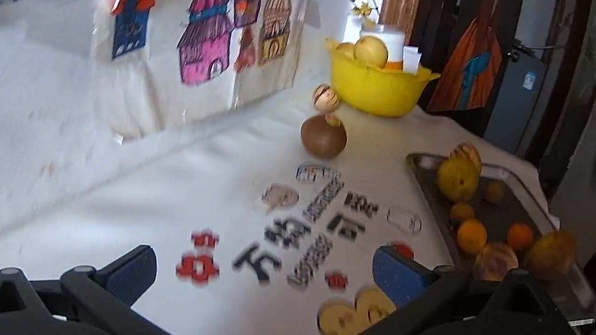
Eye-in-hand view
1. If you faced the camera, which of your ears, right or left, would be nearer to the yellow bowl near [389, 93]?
left
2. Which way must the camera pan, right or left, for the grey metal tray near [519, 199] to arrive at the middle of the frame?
right
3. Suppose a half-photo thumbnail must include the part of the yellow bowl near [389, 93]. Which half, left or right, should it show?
right
